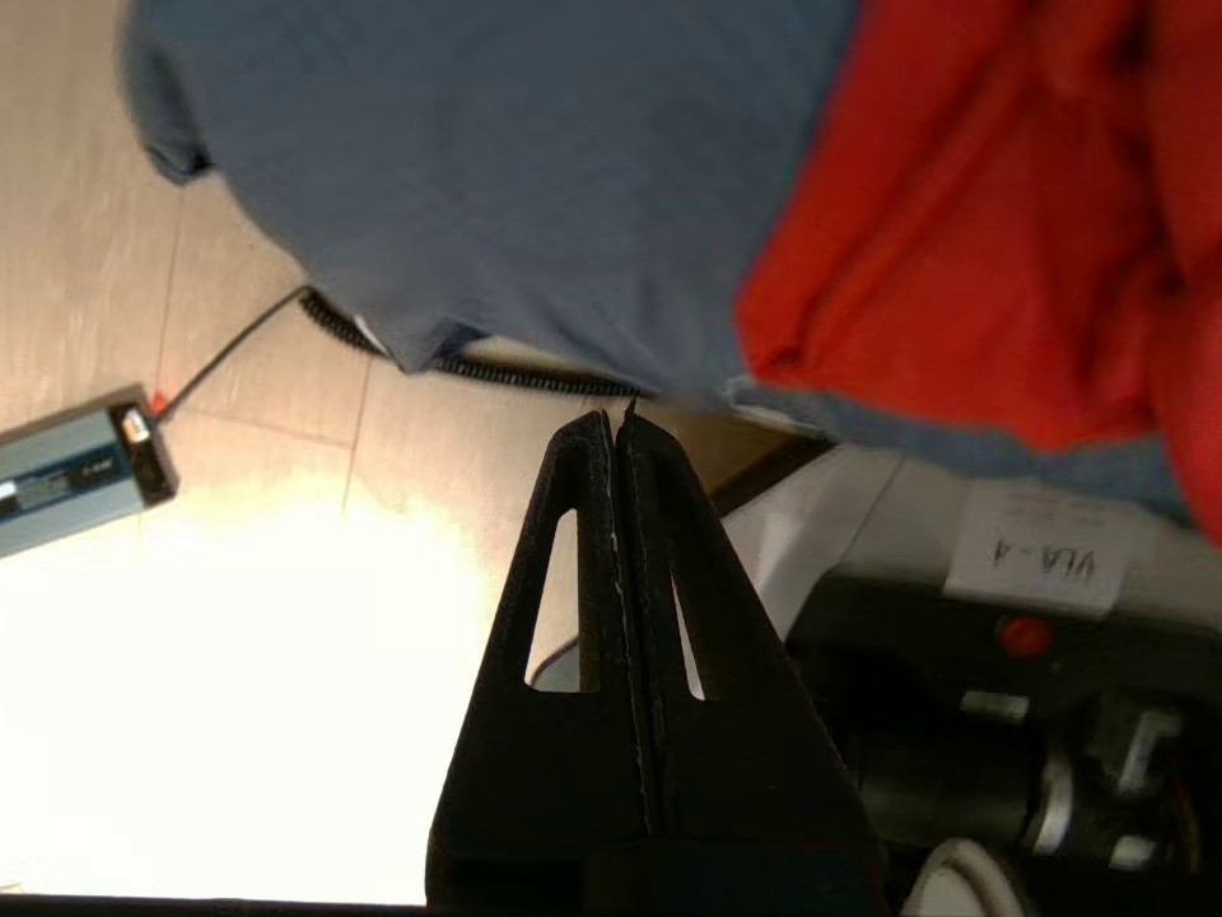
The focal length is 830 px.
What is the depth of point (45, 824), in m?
0.915
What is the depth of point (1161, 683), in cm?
49.5
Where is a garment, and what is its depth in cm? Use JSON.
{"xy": [998, 229], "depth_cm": 17.1}
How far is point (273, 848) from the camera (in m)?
0.901
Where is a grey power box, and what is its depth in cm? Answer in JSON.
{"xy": [42, 478], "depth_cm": 79.1}
